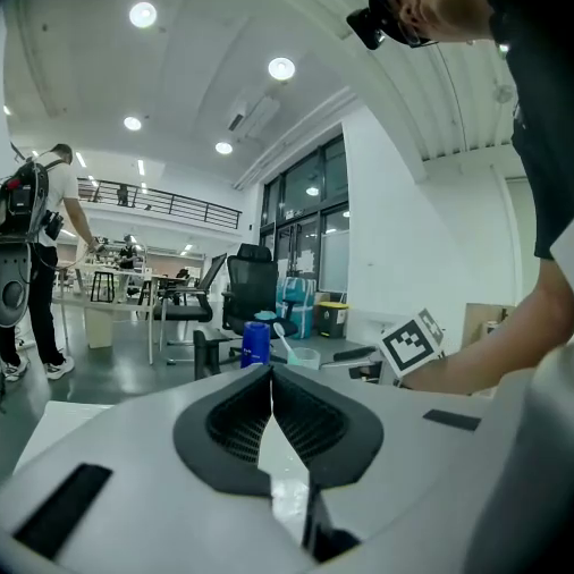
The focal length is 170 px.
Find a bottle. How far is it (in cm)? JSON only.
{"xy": [256, 343], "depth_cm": 30.5}
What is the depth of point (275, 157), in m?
4.414
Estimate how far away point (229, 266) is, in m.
1.549
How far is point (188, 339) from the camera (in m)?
1.923
